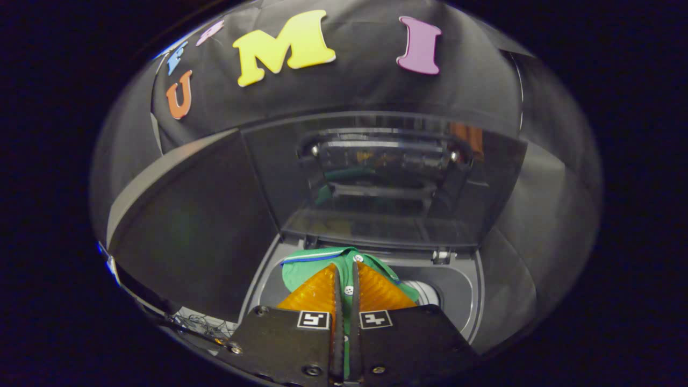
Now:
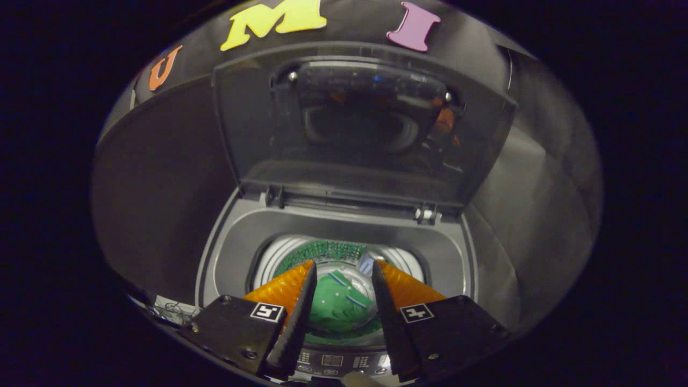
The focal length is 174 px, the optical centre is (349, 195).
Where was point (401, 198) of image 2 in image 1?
[419, 244]
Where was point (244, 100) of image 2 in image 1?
[274, 158]
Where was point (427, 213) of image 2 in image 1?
[442, 254]
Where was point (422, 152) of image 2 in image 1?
[438, 201]
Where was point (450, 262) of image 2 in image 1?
[464, 294]
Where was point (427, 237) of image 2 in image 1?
[443, 273]
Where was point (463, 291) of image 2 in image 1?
[472, 320]
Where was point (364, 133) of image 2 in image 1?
[384, 189]
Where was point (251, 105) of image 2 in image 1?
[281, 164]
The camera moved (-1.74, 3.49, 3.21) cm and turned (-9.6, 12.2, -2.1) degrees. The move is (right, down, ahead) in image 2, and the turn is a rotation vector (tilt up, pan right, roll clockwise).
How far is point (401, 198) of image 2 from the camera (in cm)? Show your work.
Match in image 1: (419, 244)
Lens distortion: too large to triangulate
Depth by eye ~ 23.8 cm
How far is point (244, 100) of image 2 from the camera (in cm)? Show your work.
Match in image 1: (274, 158)
Lens distortion: too large to triangulate
Depth by eye ~ 14.6 cm
